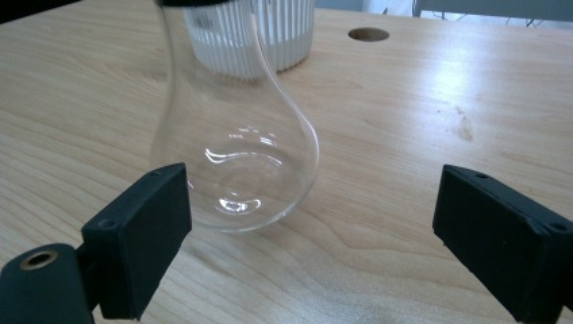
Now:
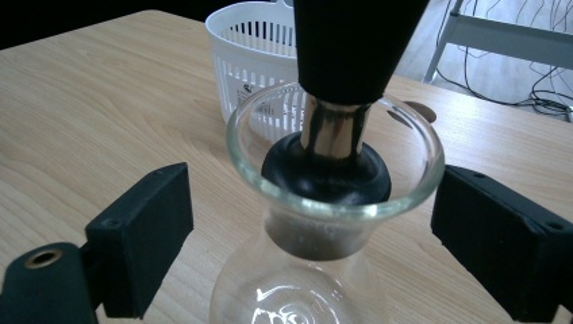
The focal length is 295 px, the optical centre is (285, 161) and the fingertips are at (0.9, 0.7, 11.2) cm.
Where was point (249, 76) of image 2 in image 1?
out of view
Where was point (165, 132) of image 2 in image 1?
[126, 73]
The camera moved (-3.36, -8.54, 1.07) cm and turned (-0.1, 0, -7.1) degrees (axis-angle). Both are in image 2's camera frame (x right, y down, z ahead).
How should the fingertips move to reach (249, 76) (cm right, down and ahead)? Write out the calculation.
Same point in image 1: out of view, so can't triangulate
Estimated depth ≈ 23.0 cm
Right of the camera = (x - centre x) · depth / focal length = (249 - 285) · 23.0 / 295 = -2.8 cm
Down from the camera = (y - centre y) · depth / focal length = (76 - 161) · 23.0 / 295 = -6.6 cm
Offset = (right, down, depth) - fingertips = (-2.8, -6.6, 23.0) - (0.9, 0.7, 11.2) = (-3.7, -7.3, 11.8) cm
Between the fingers? no
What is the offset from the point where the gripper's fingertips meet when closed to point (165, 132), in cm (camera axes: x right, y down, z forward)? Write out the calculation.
Same point in image 1: (126, 73)
Lens distortion: small
Without the rotation = (126, 73) rotated by (0.1, 0, 7.1) degrees = (138, 53)
Parallax in y = 53 - 132 = -79 px
Pixels from centre = 53 - 161 = -108 px
Depth = (focal length · move down - pixels from centre · move ahead) / parallax = (295 · (-8.54) - (-108) · 1.07) / (-79) = (-2519.3 - (-115.56)) / (-79) = -2403.74 / (-79) = 30.4 cm
Right of the camera = (x - centre x) · depth / focal length = (165 - 285) · 30.4 / 295 = -12.4 cm
Down from the camera = (y - centre y) · depth / focal length = (132 - 161) · 30.4 / 295 = -3.0 cm
Offset = (right, down, depth) - fingertips = (-12.4, -3.0, 30.4) - (0.9, 0.7, 11.2) = (-13.3, -3.7, 19.2) cm
Between the fingers? no
